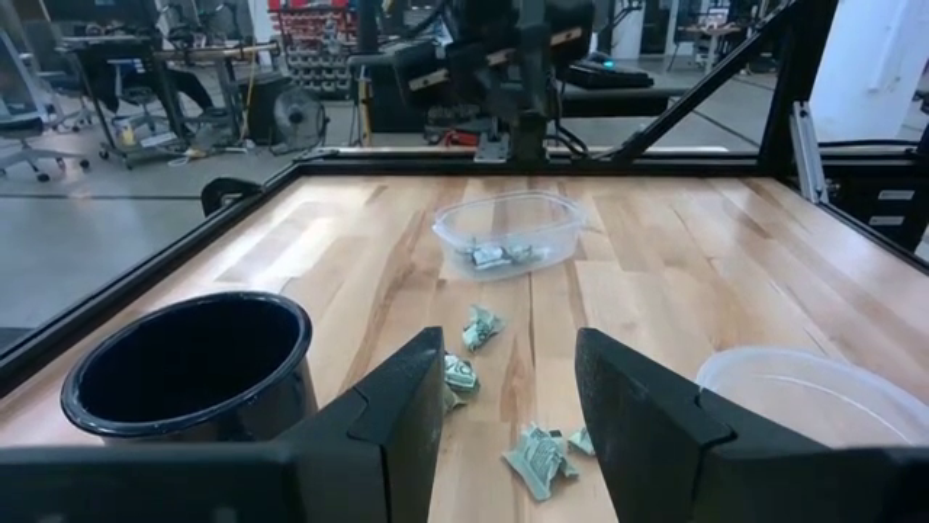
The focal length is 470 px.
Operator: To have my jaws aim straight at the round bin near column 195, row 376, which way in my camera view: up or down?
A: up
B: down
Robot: B
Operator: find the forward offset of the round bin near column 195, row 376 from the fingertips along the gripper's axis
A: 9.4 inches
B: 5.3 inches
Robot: B
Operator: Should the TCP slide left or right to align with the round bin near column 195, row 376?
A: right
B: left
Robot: B
